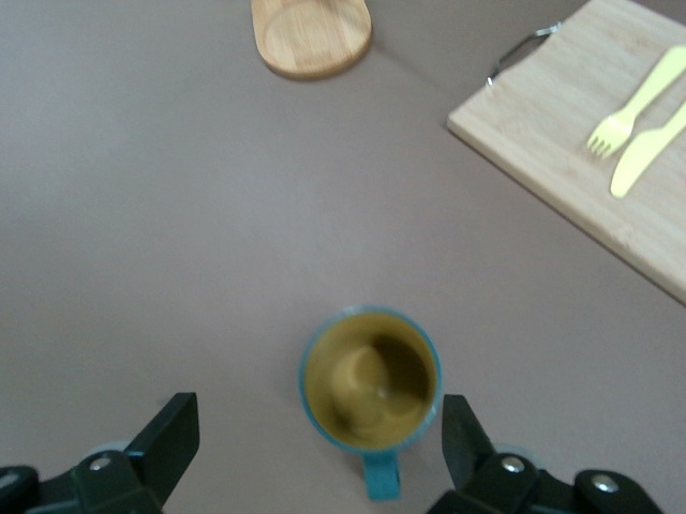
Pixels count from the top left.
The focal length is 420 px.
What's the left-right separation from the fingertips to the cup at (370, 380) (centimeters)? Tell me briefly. 2.9cm right, approximately.
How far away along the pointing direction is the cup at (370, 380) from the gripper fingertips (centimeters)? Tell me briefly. About 16.0cm along the axis.
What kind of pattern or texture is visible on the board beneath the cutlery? A light wood grain
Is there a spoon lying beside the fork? No, there is not.
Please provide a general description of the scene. The photo looks down on a plain greyish-brown surface holding a blue-rimmed mug with a yellowish interior. A pale wooden board with a metal handle lies at the upper right, with a light yellow fork and knife on it, and part of a rounded wooden object is visible at the top. Two black gripper fingers extend into view along the bottom edge.
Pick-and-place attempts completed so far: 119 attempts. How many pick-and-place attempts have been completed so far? A total of 119 attempts have been completed so far.
